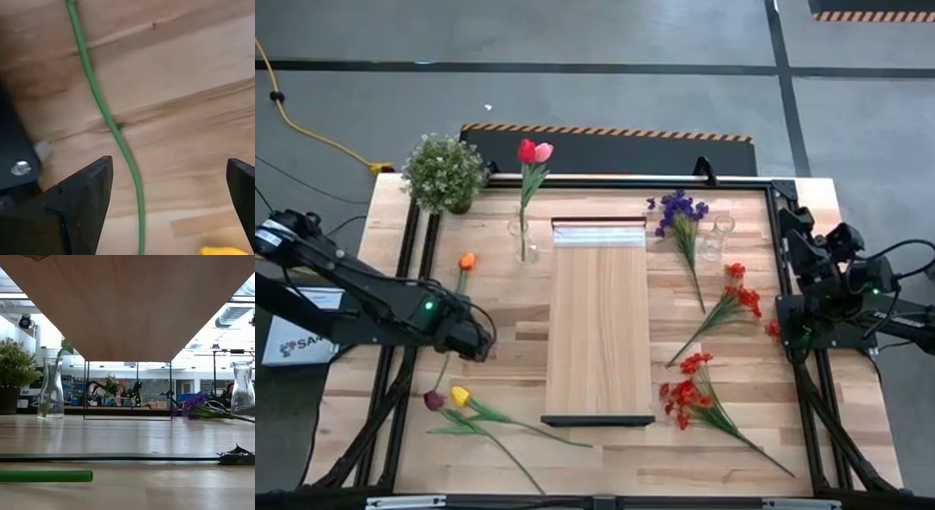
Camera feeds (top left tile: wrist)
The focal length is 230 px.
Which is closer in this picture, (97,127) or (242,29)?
(242,29)

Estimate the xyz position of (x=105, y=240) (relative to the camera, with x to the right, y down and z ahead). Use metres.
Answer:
(-0.016, 0.088, 0.180)

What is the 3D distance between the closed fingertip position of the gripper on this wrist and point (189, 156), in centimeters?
4.1

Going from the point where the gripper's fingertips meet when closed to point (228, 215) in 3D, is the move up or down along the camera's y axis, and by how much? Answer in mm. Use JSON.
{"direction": "down", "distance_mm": 42}

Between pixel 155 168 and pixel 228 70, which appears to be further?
pixel 155 168

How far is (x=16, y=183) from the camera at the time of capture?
0.467 ft

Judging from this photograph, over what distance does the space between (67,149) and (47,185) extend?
35mm

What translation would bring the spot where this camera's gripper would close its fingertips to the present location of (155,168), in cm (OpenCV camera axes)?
(-0.3, 0.8, 4.4)

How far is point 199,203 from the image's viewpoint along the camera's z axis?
155 mm

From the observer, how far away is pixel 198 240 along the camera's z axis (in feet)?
0.544

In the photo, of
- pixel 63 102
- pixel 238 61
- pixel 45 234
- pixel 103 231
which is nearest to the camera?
pixel 45 234

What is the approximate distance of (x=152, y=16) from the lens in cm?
12.1

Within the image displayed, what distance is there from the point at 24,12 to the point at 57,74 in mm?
36

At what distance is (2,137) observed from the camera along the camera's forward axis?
5.30 inches

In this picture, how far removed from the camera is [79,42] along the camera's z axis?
0.130 metres

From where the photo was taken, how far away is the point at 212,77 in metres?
0.126

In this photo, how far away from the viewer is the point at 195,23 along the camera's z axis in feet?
0.386

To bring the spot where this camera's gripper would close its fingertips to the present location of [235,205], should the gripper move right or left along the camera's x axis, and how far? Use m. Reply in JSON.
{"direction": "right", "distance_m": 0.024}

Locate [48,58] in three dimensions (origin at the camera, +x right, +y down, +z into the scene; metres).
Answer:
(-0.045, -0.040, 0.138)

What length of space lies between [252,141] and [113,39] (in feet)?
0.334

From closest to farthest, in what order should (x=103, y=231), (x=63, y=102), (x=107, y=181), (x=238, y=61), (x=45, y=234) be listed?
(x=45, y=234) < (x=107, y=181) < (x=238, y=61) < (x=63, y=102) < (x=103, y=231)

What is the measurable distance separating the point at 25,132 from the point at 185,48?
101mm

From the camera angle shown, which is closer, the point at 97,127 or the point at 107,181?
the point at 107,181

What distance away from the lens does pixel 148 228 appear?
0.169 m

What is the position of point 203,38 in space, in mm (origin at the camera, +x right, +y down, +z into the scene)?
(41, -48, 120)

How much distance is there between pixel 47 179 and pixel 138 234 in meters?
0.078

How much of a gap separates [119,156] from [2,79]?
86 mm
